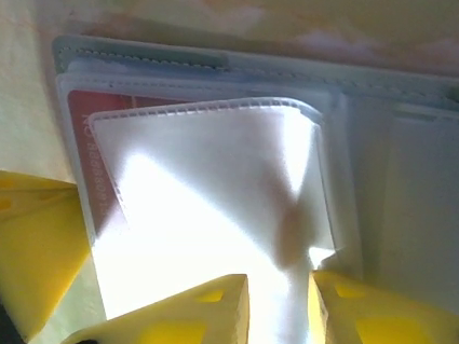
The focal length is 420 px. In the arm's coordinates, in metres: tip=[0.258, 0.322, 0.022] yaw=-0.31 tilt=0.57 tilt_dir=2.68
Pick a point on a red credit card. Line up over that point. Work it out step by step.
Red credit card: pixel (82, 138)
Spot straight below the gripper: (292, 278)
Error right in the image ≈ -0.059 m
Error up in the image ≈ 0.027 m
Image right, in the arm's axes = (cos(yaw), sin(yaw)) = (cos(-0.31), sin(-0.31)) = (0.952, -0.305)
Image up, in the arm's axes = (-sin(yaw), cos(yaw)) = (0.305, 0.952)
Move = error right × image right + error up × image up = -0.059 × (0.952, -0.305) + 0.027 × (0.305, 0.952) = (-0.048, 0.044) m
Target = tip + move = (0.258, 0.322) + (-0.048, 0.044) = (0.210, 0.366) m
Distance to move = √((-0.048)² + 0.044²) = 0.065 m
Already lined up (within 0.02 m)? 0.065 ≥ 0.02, so no
